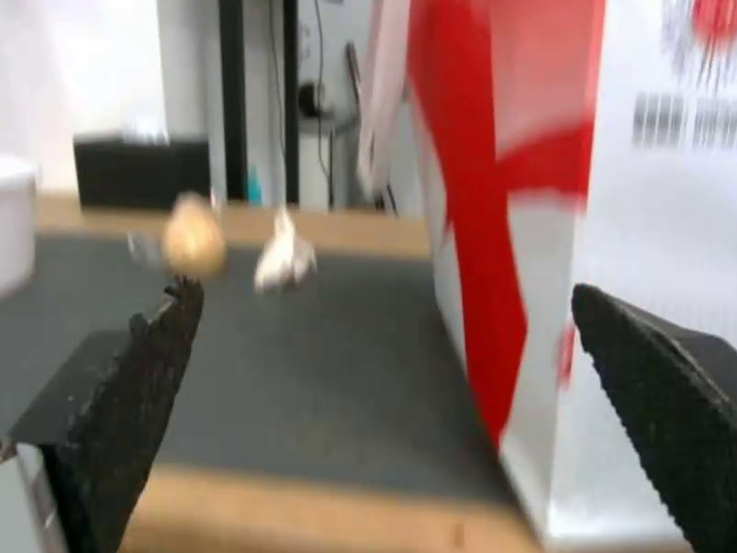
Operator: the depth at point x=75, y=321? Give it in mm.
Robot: 430 millimeters
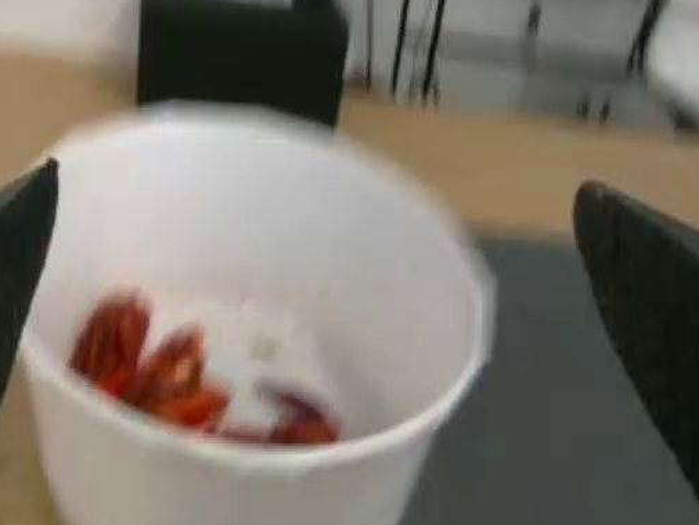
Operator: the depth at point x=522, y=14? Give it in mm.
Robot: 3245 millimeters
